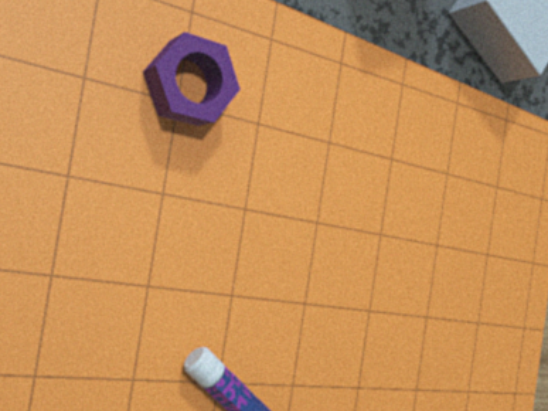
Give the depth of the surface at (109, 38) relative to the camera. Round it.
Around 8 inches

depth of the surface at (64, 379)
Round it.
Around 8 inches

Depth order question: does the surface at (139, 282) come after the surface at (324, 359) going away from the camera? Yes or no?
No

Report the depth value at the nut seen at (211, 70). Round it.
Around 9 inches

